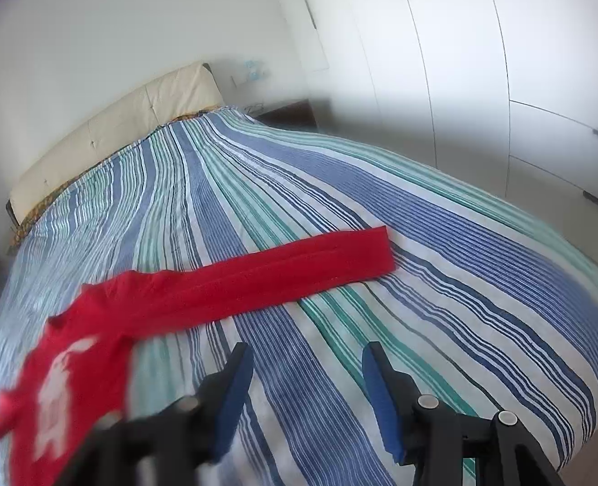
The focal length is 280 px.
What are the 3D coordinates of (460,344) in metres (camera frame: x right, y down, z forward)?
(0.115, 0.069, 0.165)

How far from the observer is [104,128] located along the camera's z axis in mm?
1268

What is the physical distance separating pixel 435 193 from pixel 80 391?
511mm

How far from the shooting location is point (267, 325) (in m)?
0.257

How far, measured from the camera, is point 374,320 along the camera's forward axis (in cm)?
22.9

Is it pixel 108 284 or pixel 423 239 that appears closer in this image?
pixel 423 239

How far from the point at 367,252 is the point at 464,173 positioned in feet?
3.416

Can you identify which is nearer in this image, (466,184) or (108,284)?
(466,184)

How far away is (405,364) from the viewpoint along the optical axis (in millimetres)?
179

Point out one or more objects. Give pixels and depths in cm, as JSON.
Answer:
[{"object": "sweater", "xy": [75, 365], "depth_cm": 28.2}, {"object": "cream headboard", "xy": [121, 133], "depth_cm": 132.1}]

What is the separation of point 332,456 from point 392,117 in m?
1.466

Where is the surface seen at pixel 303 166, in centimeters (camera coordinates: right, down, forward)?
(0.7, -13.9, 49.5)

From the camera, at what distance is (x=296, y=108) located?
5.231 feet

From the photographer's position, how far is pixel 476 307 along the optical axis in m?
0.180

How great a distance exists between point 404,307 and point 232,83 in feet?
6.366

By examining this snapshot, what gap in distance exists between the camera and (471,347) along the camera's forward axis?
158 millimetres

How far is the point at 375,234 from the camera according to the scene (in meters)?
0.299

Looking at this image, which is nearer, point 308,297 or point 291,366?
point 291,366
